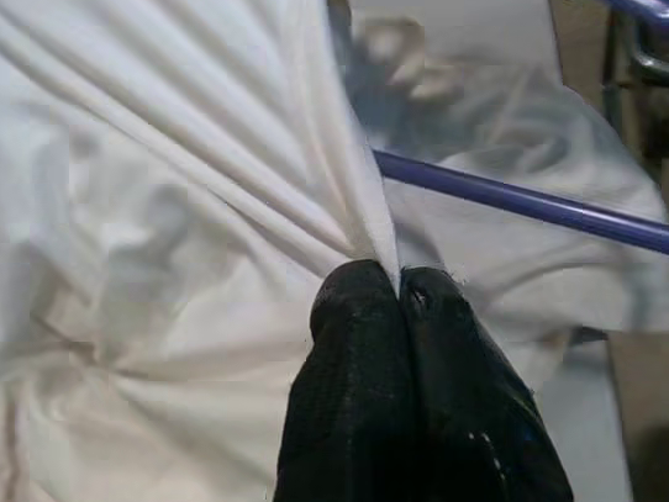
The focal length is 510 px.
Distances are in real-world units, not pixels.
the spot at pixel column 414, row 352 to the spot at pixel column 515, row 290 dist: 14.4 centimetres
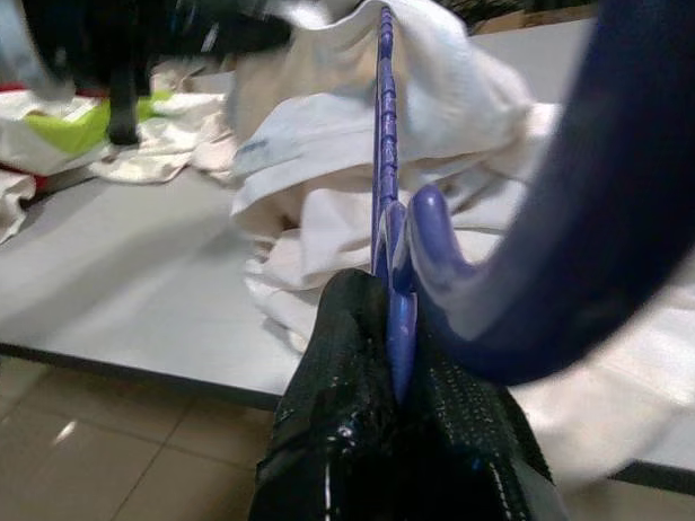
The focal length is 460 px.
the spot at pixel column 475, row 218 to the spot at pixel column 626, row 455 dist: 12.7 centimetres
